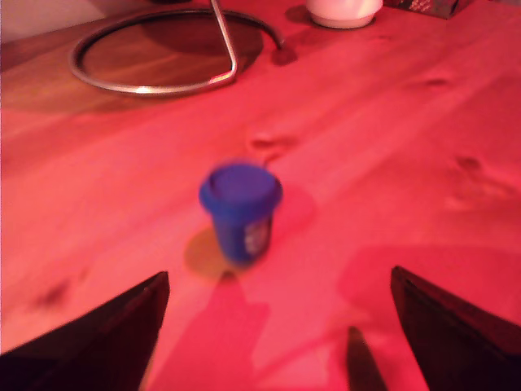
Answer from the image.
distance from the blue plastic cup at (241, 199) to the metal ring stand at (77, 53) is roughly 11.0 inches
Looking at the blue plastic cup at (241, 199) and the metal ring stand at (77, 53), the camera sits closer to the blue plastic cup.
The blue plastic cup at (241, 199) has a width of 1.2 inches.
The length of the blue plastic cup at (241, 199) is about 1.7 inches.
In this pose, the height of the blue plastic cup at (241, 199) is 1.7 inches.
